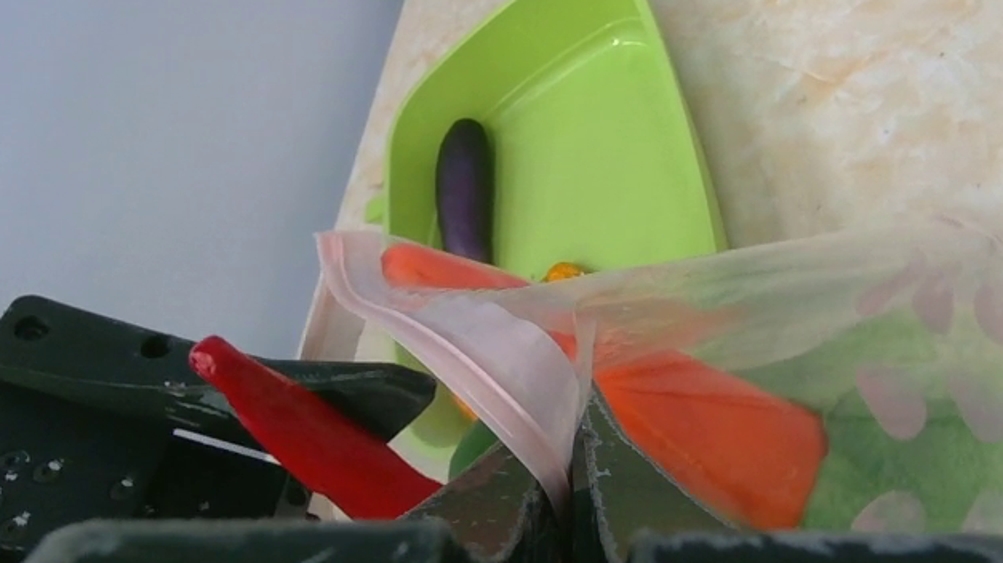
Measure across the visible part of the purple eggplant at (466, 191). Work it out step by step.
True size ~ 5.1 cm
Endpoints: (435, 191), (493, 191)
Size in pixels = 493 - 435 = 58 px
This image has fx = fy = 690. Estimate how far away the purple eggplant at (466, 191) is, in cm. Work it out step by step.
Distance = focal length * true size / size in pixels = 690 * 5.1 / 58 = 60.7 cm
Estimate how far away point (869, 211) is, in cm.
41.5
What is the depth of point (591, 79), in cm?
59.6
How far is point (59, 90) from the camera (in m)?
0.64
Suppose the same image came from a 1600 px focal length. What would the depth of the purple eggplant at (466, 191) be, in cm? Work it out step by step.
Distance = focal length * true size / size in pixels = 1600 * 5.1 / 58 = 140.7 cm
